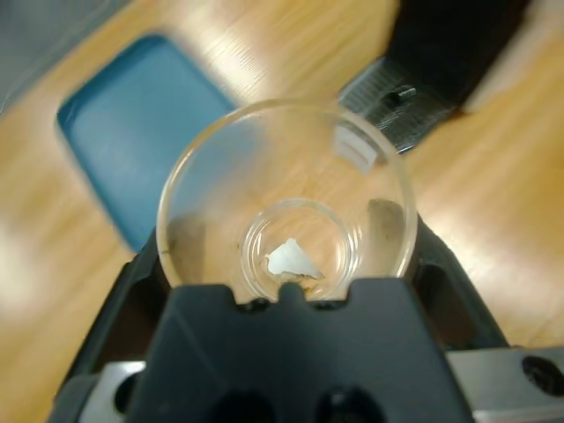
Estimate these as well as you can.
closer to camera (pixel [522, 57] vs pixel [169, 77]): pixel [522, 57]
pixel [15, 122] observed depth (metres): 0.32
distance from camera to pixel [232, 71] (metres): 0.29
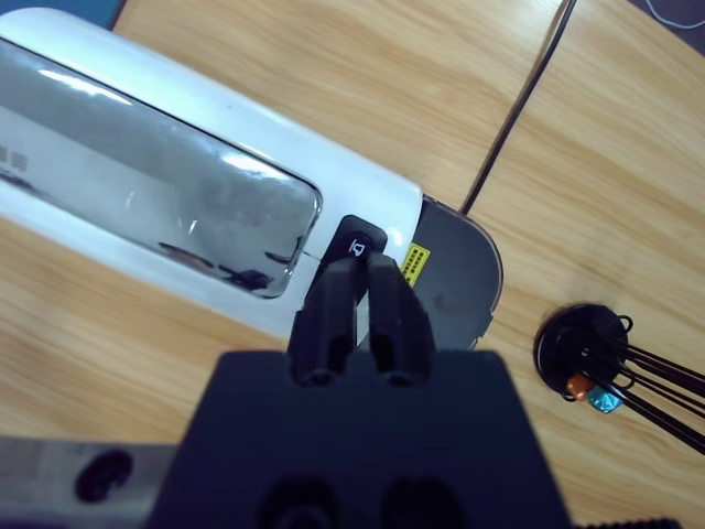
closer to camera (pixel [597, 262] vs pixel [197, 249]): pixel [197, 249]
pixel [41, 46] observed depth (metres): 0.12
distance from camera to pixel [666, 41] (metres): 0.33
